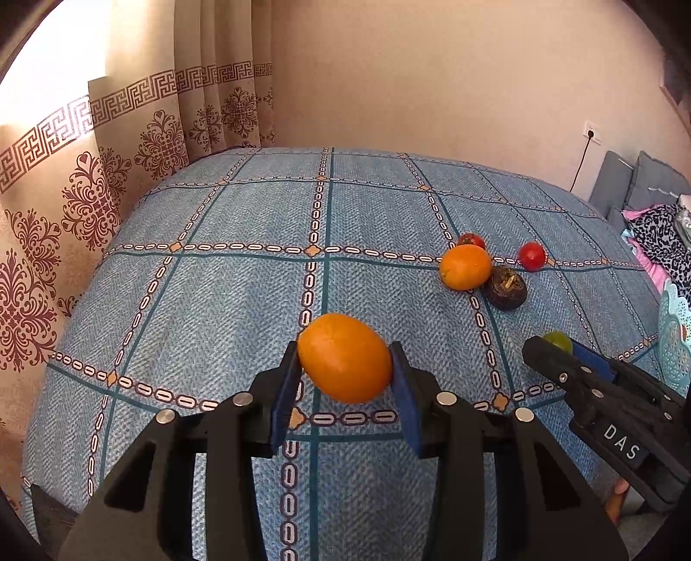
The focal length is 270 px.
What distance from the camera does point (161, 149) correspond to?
0.335 meters

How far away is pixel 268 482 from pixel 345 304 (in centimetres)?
12.0

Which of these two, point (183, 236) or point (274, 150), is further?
point (274, 150)

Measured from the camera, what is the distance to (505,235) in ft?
0.823

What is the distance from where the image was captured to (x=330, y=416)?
127 millimetres

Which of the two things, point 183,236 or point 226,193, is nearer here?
point 183,236

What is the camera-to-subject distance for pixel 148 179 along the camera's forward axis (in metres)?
0.362

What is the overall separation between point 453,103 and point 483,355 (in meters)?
1.067

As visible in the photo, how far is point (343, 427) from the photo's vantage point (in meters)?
0.122

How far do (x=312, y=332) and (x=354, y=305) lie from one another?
0.073m

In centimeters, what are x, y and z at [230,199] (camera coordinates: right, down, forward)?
(-12.2, -9.1, 26.1)

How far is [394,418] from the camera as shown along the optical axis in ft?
0.416

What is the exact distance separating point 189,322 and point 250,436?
120 millimetres

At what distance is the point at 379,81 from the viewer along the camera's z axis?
78.5 centimetres

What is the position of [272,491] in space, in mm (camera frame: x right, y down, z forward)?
(-34, 101, 96)

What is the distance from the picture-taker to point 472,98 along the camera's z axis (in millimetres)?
783

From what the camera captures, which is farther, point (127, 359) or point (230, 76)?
point (230, 76)
